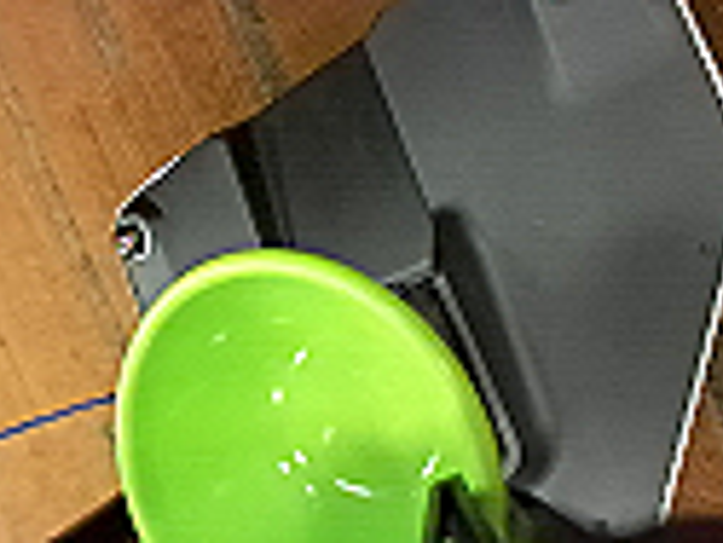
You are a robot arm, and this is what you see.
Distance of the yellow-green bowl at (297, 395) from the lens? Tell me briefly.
That's 16.2 cm.

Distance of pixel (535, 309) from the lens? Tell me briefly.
That's 40.4 cm.

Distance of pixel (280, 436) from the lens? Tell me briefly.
That's 16.4 cm.

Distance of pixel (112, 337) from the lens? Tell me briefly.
That's 121.8 cm.

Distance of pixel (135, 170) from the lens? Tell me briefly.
That's 104.1 cm.

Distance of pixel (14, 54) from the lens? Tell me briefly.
That's 113.2 cm.

